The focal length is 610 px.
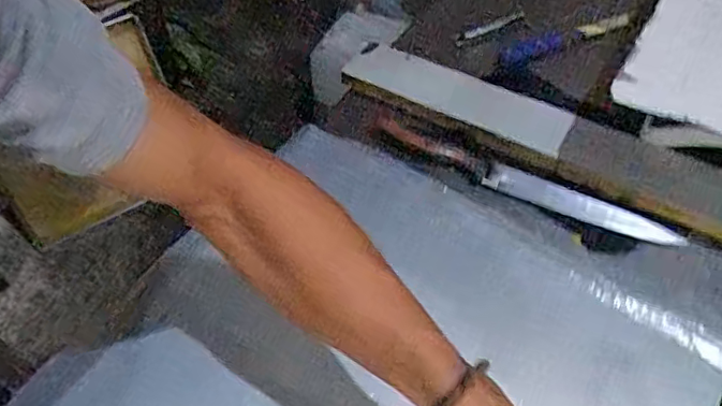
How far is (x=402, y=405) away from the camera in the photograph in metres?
0.480

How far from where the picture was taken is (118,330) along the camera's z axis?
0.503 metres

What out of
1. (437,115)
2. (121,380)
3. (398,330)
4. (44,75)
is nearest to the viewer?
(44,75)

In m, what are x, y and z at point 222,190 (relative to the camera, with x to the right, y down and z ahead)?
(-0.080, -0.007, 0.357)

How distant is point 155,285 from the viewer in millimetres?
520

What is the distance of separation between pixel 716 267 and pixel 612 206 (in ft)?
0.345

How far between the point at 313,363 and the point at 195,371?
3.73 inches

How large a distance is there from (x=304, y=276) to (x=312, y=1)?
1.355ft

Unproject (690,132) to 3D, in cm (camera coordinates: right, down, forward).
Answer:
(32.9, -7.0, 60.7)

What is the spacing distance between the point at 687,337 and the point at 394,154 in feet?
1.051

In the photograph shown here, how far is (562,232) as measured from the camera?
0.587 metres

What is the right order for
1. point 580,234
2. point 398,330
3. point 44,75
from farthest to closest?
point 580,234
point 398,330
point 44,75

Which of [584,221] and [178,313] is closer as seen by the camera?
[178,313]

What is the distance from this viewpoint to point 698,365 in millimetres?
503

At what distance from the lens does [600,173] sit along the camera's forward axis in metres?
0.616

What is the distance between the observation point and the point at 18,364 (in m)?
0.477

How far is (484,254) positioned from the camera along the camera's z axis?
0.586 m

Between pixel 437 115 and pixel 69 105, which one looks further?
pixel 437 115

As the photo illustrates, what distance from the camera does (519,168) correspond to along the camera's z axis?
61.7 cm

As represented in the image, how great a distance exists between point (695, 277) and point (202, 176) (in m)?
0.448

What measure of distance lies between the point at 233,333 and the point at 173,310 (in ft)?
0.176

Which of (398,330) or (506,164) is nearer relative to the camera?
(398,330)

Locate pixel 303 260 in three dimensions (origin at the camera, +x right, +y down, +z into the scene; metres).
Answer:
(-0.033, 0.033, 0.354)
